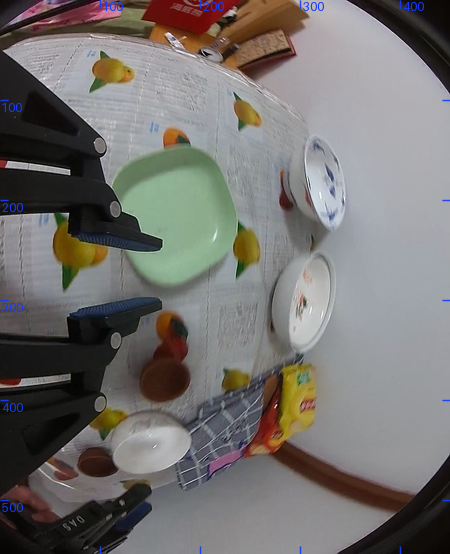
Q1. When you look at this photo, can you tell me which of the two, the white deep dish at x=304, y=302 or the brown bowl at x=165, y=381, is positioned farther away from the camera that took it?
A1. white deep dish

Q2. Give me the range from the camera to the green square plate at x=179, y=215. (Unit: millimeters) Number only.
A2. 247

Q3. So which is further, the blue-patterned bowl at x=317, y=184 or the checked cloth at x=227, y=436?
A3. blue-patterned bowl

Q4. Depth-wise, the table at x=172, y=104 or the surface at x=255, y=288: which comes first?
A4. table at x=172, y=104

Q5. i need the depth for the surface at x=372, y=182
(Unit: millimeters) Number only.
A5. 327

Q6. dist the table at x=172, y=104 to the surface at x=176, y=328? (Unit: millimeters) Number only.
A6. 317

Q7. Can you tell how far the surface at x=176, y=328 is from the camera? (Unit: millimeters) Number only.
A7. 282

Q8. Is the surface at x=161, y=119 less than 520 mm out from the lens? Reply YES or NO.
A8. YES.

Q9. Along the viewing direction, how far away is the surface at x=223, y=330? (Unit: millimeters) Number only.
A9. 329

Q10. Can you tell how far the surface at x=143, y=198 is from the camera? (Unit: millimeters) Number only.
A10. 221

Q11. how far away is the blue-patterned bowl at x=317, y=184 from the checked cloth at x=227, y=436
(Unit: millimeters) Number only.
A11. 566

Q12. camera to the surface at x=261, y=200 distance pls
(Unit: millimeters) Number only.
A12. 339

